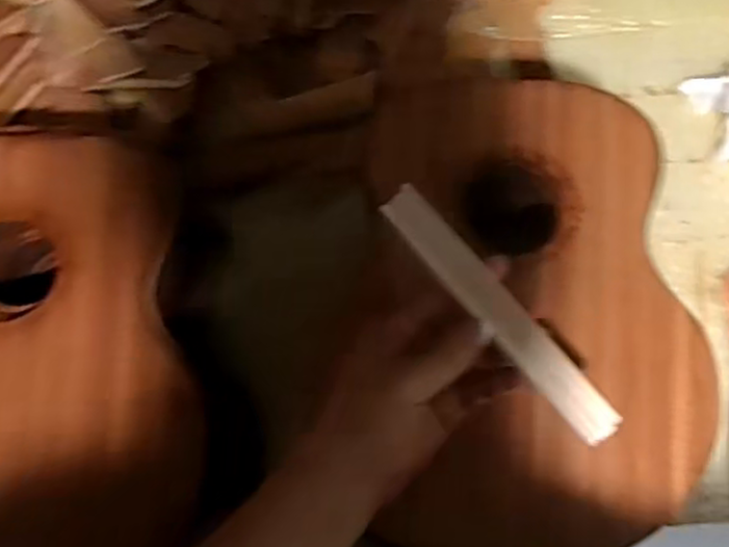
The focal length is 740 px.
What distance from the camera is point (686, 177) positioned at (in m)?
0.564

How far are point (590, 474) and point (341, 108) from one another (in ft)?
1.163

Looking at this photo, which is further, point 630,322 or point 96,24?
point 96,24

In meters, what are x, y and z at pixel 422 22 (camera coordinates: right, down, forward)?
(0.055, -0.204, 0.623)

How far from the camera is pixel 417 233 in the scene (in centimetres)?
42.2

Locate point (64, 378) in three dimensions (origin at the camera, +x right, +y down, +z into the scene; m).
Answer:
(-0.174, 0.066, 0.494)

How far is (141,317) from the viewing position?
49.9 centimetres

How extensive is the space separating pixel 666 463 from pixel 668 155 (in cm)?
27.9

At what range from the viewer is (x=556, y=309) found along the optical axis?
1.465 feet

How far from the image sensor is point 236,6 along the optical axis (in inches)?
25.24

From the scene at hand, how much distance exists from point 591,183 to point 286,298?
23.9cm

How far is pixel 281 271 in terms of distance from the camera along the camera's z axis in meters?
0.582

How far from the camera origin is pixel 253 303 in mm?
570

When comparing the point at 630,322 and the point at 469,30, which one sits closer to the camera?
the point at 630,322

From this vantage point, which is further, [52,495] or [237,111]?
[237,111]

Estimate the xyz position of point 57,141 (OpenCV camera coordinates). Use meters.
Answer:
(-0.189, -0.083, 0.534)

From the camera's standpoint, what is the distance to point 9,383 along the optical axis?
1.636 ft

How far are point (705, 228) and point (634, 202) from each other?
0.132 meters

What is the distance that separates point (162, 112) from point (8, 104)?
123 mm

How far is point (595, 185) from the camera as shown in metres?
0.465

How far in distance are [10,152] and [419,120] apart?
0.266 meters
